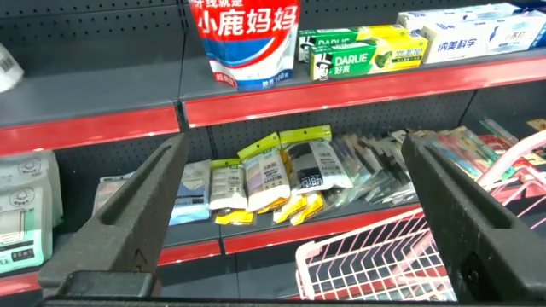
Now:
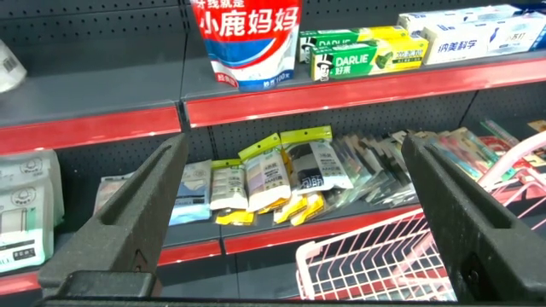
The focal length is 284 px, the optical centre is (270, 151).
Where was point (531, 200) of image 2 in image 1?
[530, 199]
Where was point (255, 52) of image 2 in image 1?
[254, 51]
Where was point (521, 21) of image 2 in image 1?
[521, 20]
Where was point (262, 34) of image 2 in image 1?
[261, 33]
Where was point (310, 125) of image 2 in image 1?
[309, 125]
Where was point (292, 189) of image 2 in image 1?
[291, 189]
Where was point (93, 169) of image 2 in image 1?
[92, 169]
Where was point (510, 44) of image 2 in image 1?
[510, 43]
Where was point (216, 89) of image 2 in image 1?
[214, 89]
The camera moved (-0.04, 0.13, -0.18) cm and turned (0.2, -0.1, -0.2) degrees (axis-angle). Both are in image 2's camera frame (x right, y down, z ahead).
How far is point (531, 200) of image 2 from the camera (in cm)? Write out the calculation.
Match in image 1: (530, 199)
Lens distortion: small
Corrected for the turn = (530, 199) rotated by (-0.2, 0.1, 0.2) degrees = (531, 201)
Parallax in y = 201 - 200 = 1 px, too small to triangulate
Depth by eye ~ 101.3 cm
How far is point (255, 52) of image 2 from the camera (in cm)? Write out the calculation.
Match in image 1: (254, 51)
Lens distortion: small
Corrected for the turn = (254, 51) rotated by (-0.2, 0.1, 0.2) degrees = (255, 52)
Parallax in x = 255 - 255 = 0 px, too small to triangulate
Depth by eye ~ 39.3 cm
